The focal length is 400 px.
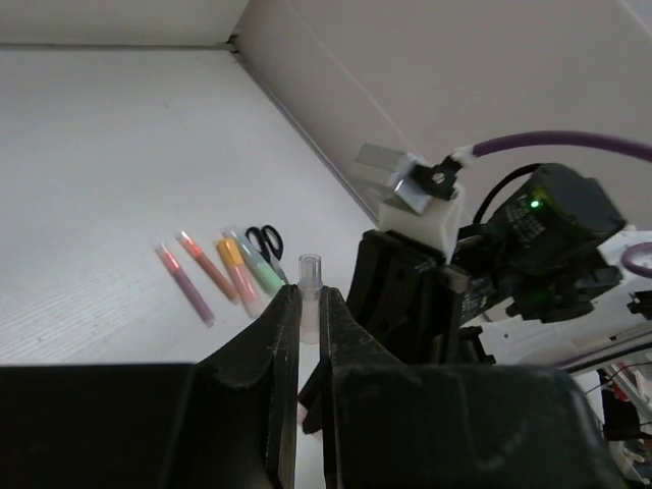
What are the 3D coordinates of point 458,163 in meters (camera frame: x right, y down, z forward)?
(0.070, -0.047, 0.214)

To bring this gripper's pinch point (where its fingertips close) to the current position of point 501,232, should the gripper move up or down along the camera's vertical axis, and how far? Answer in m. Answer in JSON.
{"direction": "up", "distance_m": 0.028}

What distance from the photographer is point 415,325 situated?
245mm

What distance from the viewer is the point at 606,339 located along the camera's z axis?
807 mm

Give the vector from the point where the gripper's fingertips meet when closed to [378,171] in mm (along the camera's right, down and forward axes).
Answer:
(34, -61, 76)

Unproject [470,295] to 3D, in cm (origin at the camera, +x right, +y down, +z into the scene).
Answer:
(9.6, 3.1, 27.0)

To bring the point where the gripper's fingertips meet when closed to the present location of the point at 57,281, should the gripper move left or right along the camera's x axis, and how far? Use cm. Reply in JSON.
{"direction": "left", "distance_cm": 27.6}

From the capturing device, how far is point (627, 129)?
64.2cm

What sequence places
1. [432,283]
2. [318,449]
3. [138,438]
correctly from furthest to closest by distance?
[318,449]
[432,283]
[138,438]

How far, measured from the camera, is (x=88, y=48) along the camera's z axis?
0.609m

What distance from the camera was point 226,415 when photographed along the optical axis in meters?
0.048

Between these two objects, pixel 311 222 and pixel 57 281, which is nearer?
pixel 57 281

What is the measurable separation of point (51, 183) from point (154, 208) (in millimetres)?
117

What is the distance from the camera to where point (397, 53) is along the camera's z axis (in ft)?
2.501

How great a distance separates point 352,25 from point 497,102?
0.318 metres

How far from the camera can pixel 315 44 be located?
2.725ft

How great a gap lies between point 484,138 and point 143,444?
0.817m

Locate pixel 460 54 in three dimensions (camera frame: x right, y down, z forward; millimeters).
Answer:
(237, -352, 711)

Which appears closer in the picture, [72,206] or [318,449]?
[72,206]

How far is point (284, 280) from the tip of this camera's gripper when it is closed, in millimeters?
461

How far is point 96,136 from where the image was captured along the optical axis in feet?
1.749

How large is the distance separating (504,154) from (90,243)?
2.261ft

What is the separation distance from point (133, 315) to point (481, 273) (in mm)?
366

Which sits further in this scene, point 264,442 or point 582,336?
point 582,336

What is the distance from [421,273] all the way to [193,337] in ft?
1.105

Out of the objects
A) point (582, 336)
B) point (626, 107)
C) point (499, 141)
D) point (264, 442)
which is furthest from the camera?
point (582, 336)

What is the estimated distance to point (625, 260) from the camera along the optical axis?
0.352m
